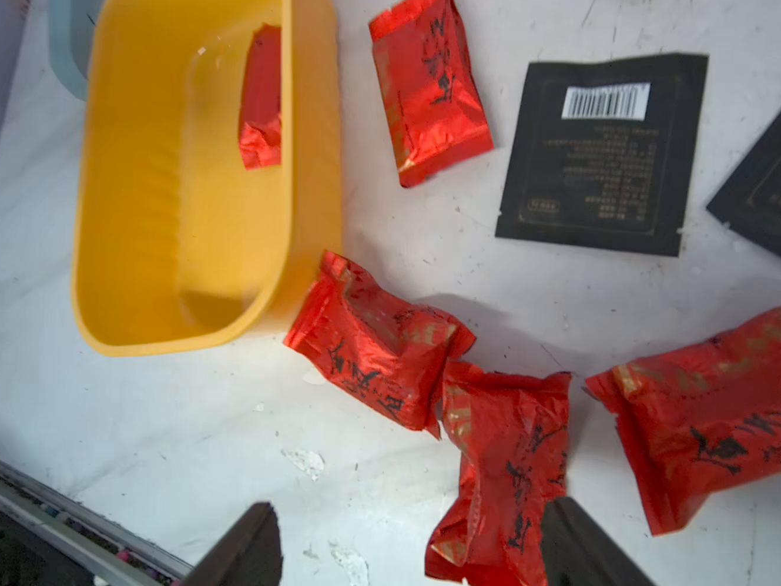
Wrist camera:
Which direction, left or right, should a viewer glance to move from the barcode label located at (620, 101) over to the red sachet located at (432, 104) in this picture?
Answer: left
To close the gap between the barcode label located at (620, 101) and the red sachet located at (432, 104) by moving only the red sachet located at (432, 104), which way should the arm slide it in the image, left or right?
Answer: right
